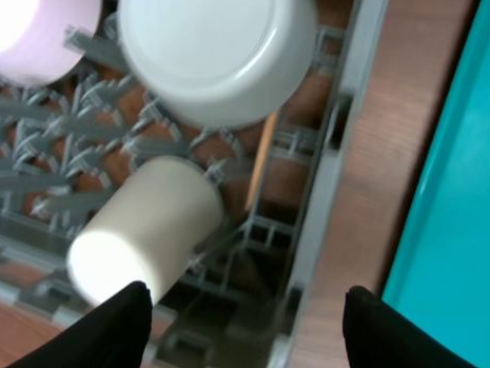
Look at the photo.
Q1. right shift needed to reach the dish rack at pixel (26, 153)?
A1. no

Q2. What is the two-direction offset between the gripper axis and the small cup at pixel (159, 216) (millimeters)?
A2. left 54 mm and down 39 mm

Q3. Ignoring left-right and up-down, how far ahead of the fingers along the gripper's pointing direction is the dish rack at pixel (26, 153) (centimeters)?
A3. approx. 21.2 cm

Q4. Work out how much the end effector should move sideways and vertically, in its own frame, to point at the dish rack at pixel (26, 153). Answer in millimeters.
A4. left 199 mm and down 39 mm

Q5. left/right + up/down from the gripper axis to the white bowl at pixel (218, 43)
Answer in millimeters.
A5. left 15 mm and up 58 mm

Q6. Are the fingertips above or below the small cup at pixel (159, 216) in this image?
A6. below

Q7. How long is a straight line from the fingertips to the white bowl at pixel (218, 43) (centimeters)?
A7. approx. 13.0 cm

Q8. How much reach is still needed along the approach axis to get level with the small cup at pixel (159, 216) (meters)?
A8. approx. 0.107 m

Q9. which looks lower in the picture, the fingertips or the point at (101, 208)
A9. the fingertips

